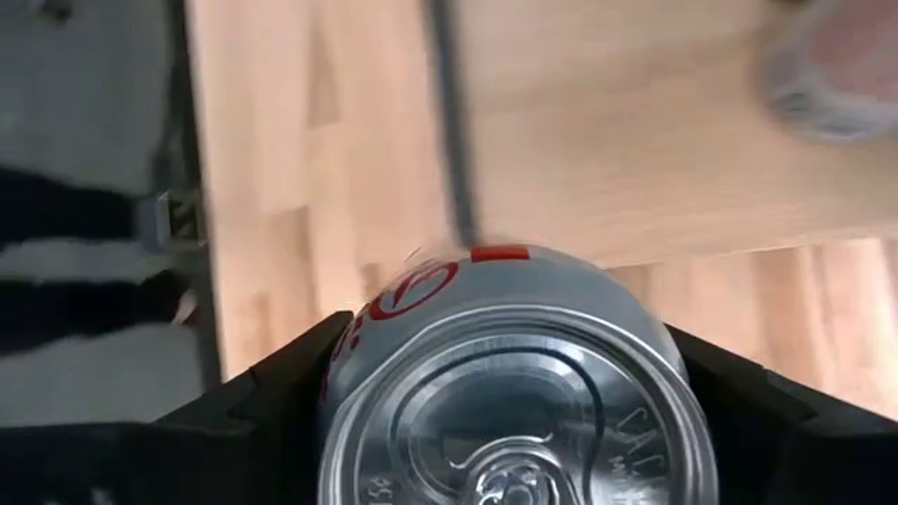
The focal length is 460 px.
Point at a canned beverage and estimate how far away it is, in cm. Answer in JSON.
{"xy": [507, 394], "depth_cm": 7.6}
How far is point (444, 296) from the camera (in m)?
0.078
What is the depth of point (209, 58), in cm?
41.5
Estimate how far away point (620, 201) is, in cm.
22.3
